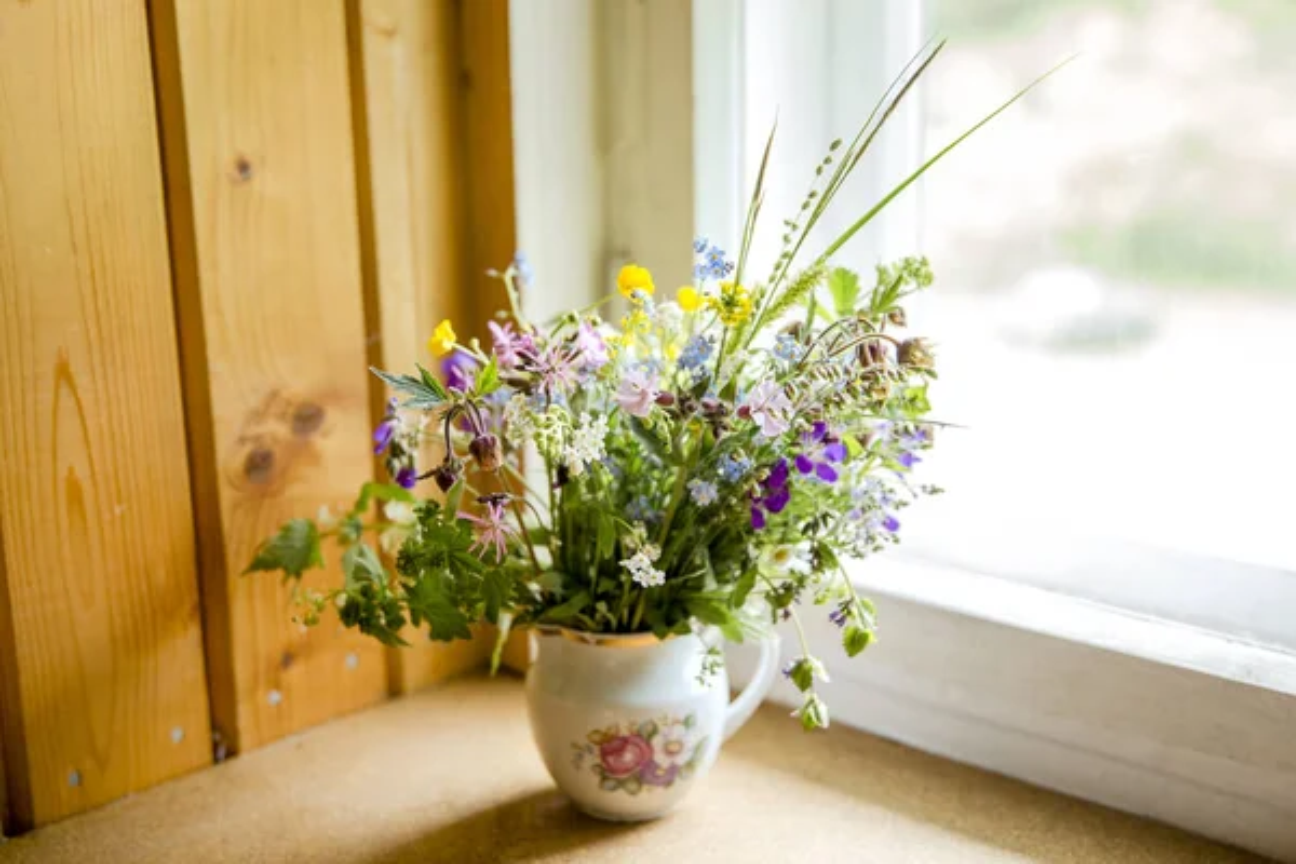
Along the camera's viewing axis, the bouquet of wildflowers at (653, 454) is 36.6 in out.
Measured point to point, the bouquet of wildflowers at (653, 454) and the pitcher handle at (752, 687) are 5.6 in apart.
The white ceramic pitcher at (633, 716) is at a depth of 37.7 in.
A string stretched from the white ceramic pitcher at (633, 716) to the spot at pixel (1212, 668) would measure 10.6 in.
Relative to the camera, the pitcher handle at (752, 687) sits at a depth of 39.4 in.
